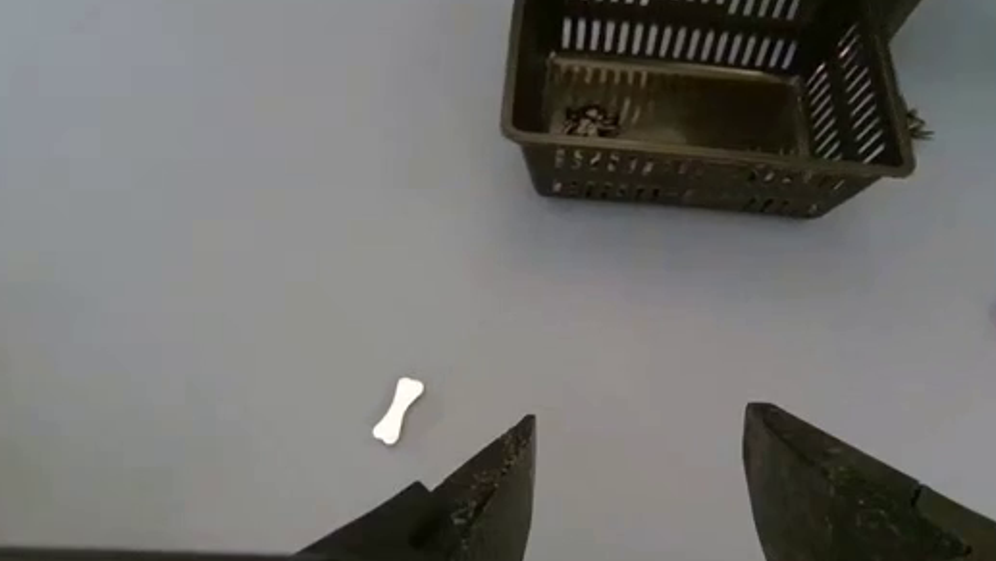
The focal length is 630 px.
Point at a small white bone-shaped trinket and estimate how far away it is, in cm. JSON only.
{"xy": [411, 388], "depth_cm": 23.3}
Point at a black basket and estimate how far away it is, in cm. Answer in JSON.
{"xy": [702, 95], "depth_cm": 30.6}
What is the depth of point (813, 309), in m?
0.265
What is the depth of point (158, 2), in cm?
30.7
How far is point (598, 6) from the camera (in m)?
0.287
